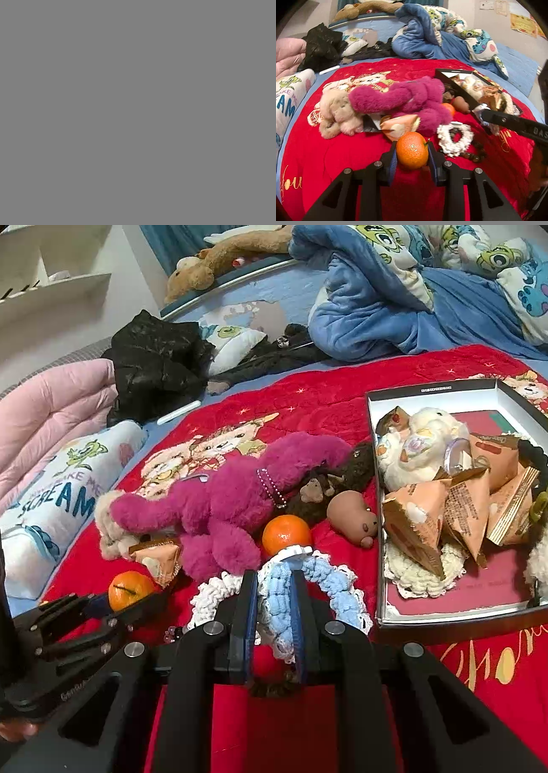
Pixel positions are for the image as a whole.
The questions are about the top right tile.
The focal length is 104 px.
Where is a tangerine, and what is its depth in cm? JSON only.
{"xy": [412, 150], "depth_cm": 9.1}
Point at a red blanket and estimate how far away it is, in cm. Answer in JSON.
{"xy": [327, 153], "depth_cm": 11.7}
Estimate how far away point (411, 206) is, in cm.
8.8
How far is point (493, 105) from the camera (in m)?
0.176
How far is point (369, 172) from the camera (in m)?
0.065
